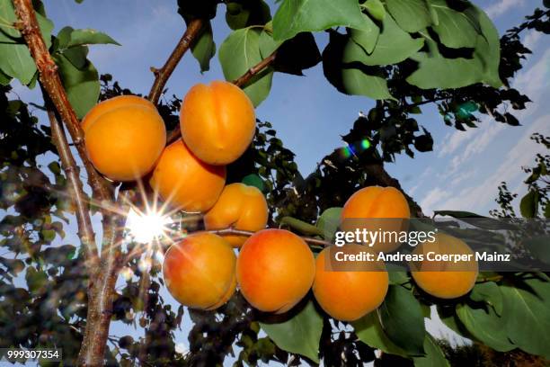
camera range to the apricot seen at (124, 137) ... 297 millimetres
the tree branch seen at (75, 187) camera depth ... 307 millimetres
camera depth of the green leaf seen at (461, 66) ... 333 millimetres
real distance the tree branch seen at (75, 187) to the apricot seen at (124, 137) ... 43 millimetres
